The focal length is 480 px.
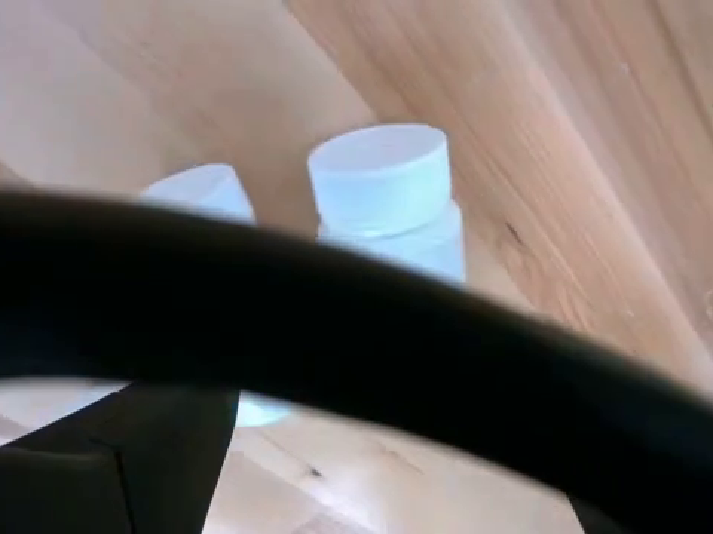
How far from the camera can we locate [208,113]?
5.30 inches

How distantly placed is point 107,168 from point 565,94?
137 mm

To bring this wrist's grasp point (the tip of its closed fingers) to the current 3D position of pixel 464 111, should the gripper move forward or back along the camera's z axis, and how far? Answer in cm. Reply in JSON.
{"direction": "forward", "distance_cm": 3.4}

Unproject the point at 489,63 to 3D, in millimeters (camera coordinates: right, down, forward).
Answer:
(38, -58, 137)

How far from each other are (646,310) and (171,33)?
0.637 feet

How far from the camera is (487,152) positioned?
151mm

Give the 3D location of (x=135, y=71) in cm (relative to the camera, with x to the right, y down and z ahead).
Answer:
(-5.9, -5.2, 12.7)

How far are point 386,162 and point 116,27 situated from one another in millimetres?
78

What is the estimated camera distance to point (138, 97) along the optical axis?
0.130m

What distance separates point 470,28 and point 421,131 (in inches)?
1.19

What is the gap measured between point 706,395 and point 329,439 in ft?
0.576

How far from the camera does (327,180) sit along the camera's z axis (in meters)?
0.126

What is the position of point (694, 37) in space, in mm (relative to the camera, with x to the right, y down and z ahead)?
(97, -66, 141)

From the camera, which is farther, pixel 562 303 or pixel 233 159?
pixel 562 303

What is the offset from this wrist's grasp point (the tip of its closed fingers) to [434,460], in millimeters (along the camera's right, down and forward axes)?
(30, 71, 116)

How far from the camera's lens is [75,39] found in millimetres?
121

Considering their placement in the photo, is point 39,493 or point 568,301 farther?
point 568,301

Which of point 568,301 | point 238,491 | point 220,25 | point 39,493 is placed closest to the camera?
point 39,493

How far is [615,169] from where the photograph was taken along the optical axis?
0.523ft

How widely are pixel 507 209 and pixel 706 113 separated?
0.067 meters

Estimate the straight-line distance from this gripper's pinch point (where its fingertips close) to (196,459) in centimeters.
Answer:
4.7

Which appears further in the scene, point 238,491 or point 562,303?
point 238,491

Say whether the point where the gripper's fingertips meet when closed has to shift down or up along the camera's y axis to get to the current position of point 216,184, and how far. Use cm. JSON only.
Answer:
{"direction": "up", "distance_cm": 4.4}

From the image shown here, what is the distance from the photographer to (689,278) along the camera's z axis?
0.187 m

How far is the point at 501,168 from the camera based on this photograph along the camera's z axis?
154 mm

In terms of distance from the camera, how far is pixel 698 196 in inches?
6.63

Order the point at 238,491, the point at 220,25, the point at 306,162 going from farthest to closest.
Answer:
the point at 238,491, the point at 306,162, the point at 220,25
